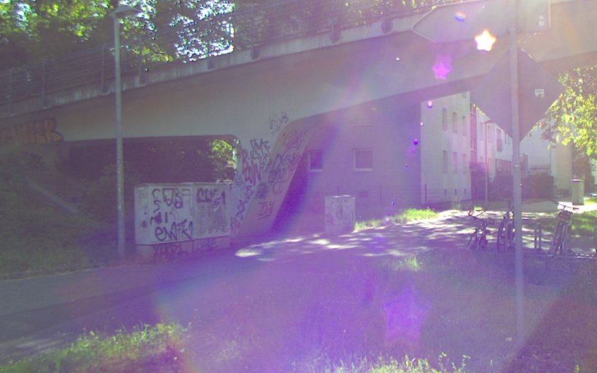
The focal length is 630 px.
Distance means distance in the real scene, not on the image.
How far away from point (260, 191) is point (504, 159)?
4700cm

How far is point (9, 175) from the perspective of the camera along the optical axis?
1748cm

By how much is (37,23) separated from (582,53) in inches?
915

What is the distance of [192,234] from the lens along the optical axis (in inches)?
520

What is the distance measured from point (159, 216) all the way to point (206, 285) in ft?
10.7

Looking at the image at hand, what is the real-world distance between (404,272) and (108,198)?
949cm

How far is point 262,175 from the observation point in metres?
16.6

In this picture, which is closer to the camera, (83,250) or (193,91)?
(83,250)

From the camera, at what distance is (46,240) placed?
14.2 meters

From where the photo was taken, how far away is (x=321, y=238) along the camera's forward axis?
53.3ft

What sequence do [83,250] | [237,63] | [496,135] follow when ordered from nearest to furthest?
[83,250]
[237,63]
[496,135]

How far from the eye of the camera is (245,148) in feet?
55.2

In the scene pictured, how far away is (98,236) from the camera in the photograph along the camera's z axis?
15126 mm

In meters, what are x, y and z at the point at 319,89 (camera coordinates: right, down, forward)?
(0.55, -2.31, 15.79)

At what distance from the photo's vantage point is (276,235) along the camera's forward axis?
56.2 ft

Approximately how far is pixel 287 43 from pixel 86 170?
1151 cm

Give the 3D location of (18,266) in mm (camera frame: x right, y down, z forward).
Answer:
(-4539, 1257, 11303)

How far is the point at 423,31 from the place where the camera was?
5.65 metres

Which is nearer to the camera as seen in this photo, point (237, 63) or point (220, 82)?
point (237, 63)

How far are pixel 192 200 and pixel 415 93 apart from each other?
587cm

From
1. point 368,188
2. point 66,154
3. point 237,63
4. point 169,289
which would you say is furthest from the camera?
point 368,188

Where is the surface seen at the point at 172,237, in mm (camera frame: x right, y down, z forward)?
(-2364, 953, 12734)

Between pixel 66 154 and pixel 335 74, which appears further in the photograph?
pixel 66 154
